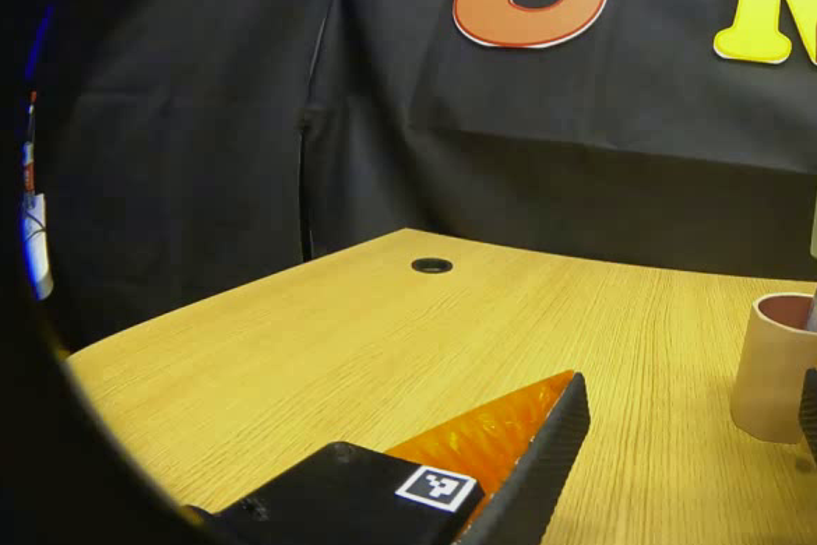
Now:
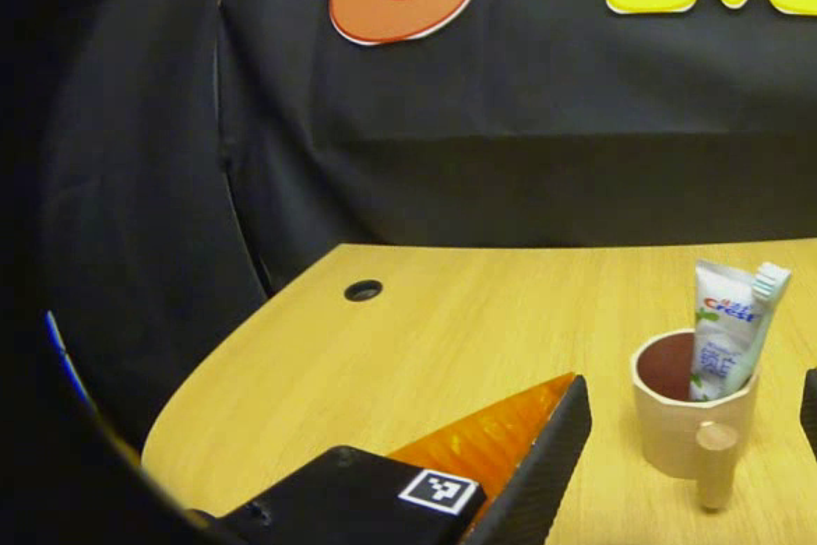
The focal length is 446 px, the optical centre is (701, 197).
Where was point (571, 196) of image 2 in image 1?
[652, 213]
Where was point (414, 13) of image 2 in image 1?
[537, 25]
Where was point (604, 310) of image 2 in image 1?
[676, 311]
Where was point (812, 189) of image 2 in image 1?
out of view
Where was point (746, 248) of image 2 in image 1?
[801, 283]
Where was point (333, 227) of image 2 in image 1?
[400, 207]
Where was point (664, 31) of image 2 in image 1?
[758, 77]
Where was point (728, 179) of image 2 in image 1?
[796, 216]
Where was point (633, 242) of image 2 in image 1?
[699, 265]
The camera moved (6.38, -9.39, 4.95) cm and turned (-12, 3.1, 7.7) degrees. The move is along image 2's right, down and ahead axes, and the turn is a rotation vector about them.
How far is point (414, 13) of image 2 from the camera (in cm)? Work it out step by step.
Match in image 1: (537, 25)
Lens distortion: too large to triangulate
Depth ≈ 46.5 cm
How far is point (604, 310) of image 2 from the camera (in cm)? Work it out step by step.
Match in image 1: (676, 311)
Lens distortion: too large to triangulate
Depth ≈ 46.9 cm
